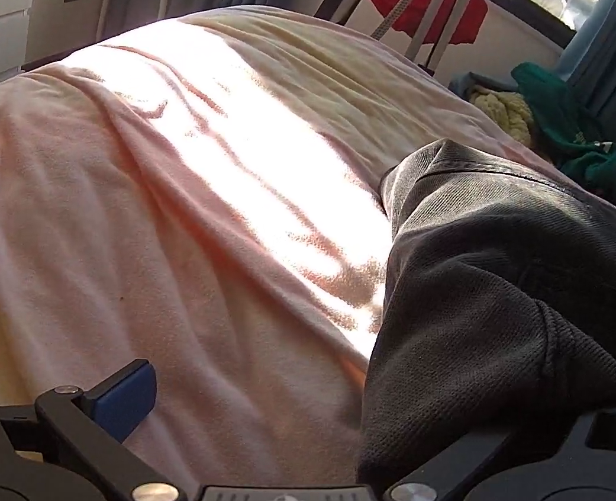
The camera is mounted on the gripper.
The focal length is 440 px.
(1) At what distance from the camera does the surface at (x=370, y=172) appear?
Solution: 14.4 in
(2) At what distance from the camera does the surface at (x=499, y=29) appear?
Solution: 58.3 in
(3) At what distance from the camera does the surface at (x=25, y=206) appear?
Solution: 7.5 in
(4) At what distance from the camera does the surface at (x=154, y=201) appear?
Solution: 9.1 in
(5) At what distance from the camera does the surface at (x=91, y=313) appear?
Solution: 6.7 in
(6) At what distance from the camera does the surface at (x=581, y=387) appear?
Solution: 3.2 in
